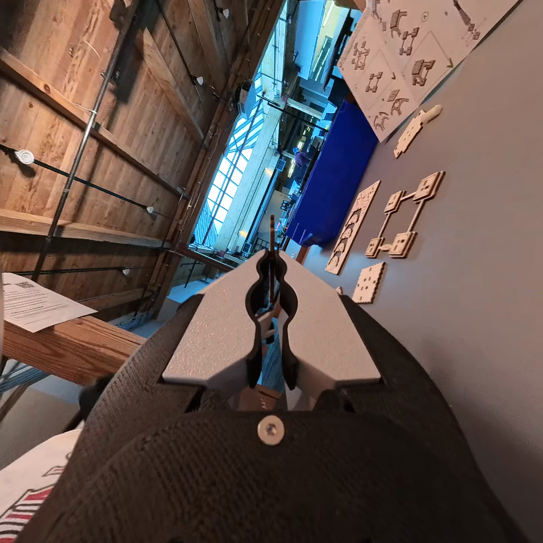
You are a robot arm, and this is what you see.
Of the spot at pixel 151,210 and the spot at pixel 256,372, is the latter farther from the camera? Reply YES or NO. NO.
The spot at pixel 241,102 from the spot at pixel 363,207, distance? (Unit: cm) Straight line: 567 cm.
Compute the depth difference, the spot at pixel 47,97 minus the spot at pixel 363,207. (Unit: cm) The spot at pixel 47,97 is farther by 168 cm.
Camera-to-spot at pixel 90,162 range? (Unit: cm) 294 cm from the camera.
